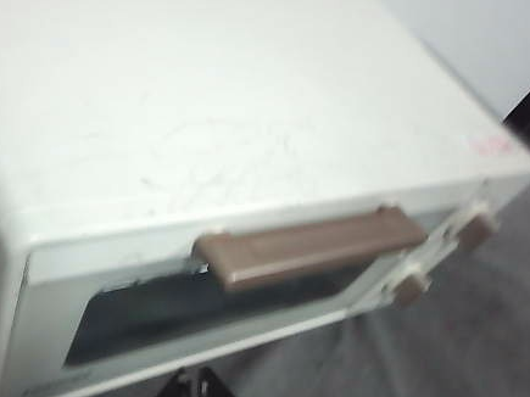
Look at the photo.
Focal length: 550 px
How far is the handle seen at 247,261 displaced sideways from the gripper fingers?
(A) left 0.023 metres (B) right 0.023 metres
B
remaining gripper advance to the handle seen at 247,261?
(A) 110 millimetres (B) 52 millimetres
A
